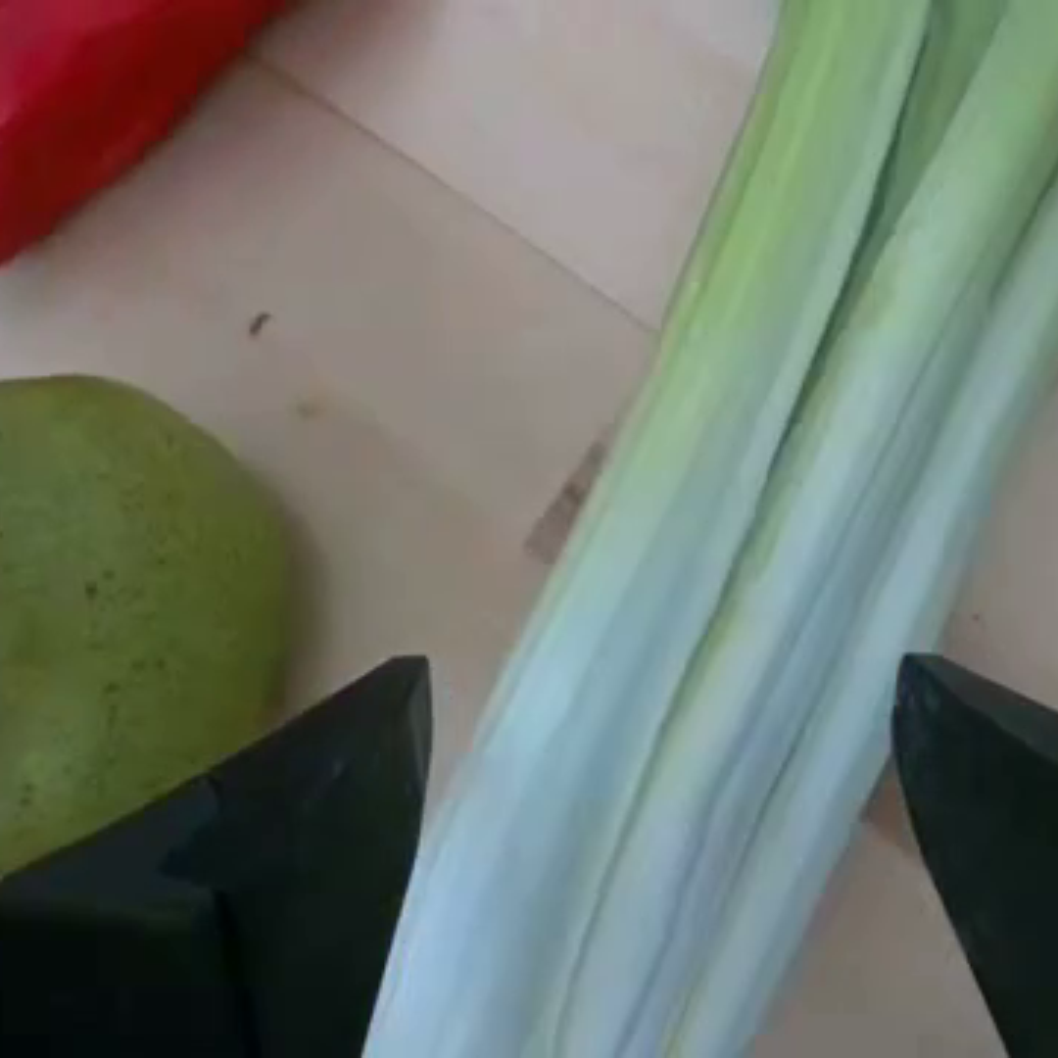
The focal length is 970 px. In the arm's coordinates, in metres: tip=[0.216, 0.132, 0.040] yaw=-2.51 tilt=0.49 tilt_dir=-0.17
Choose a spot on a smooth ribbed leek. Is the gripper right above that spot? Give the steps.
Smooth ribbed leek: pixel (806, 530)
Where the gripper would land: (698, 669)
Gap right in the image ≈ 0.013 m
Gap up in the image ≈ 0.018 m
Image right, in the arm's axes = (cos(yaw), sin(yaw)) = (cos(-2.51), sin(-2.51)) = (-0.807, -0.590)
Image up, in the arm's axes = (-sin(yaw), cos(yaw)) = (0.590, -0.807)
Move = gap right × image right + gap up × image up = 0.013 × (-0.807, -0.590) + 0.018 × (0.590, -0.807) = (0.000, -0.022) m
Target = tip + move = (0.216, 0.132) + (0.000, -0.022) = (0.216, 0.110) m
Distance to move = √(0.000² + (-0.022)²) = 0.022 m
Lined up (within 0.02 m)? 0.022 ≥ 0.02, so no
